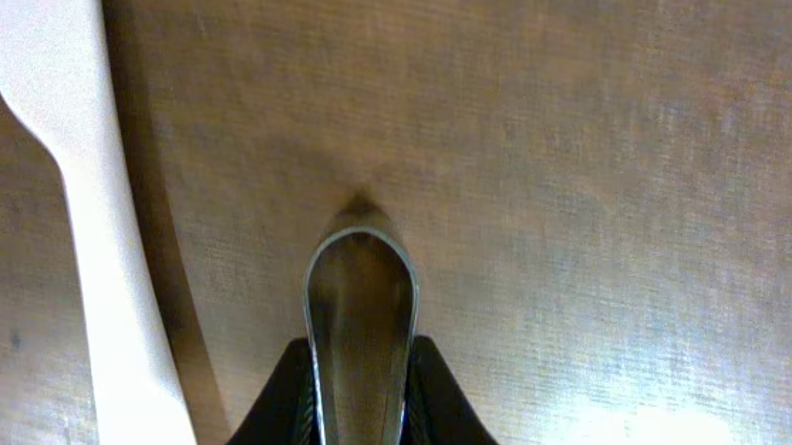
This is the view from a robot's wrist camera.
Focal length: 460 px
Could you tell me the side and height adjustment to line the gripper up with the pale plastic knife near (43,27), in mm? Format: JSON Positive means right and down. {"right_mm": -62, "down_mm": -63}
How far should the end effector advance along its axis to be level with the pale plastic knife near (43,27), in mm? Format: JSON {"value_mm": 24}
